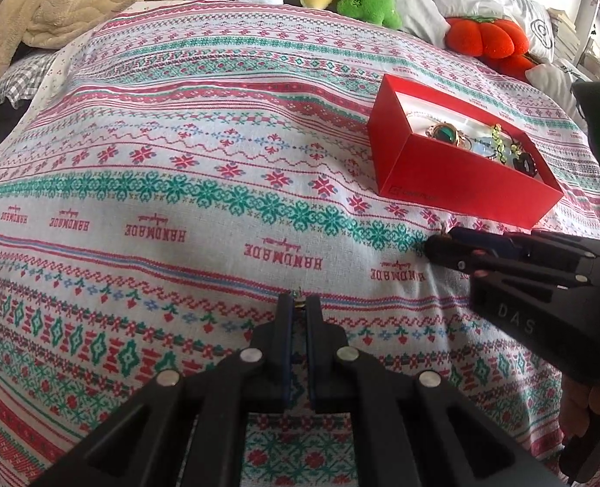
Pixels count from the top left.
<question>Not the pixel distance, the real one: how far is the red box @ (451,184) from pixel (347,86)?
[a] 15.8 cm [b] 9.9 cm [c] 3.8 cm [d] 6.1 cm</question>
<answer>a</answer>
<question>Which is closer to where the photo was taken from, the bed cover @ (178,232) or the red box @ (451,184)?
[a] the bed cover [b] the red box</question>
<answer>a</answer>
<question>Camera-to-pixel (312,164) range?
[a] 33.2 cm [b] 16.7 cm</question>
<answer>b</answer>
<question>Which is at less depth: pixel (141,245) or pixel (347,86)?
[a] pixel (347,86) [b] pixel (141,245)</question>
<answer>b</answer>
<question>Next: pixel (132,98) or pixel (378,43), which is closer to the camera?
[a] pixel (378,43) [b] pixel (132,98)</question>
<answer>b</answer>
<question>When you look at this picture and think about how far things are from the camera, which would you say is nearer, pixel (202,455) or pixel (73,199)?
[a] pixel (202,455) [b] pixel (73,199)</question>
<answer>a</answer>
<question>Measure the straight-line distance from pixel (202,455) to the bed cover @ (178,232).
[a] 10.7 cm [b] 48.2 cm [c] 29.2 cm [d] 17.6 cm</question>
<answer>a</answer>
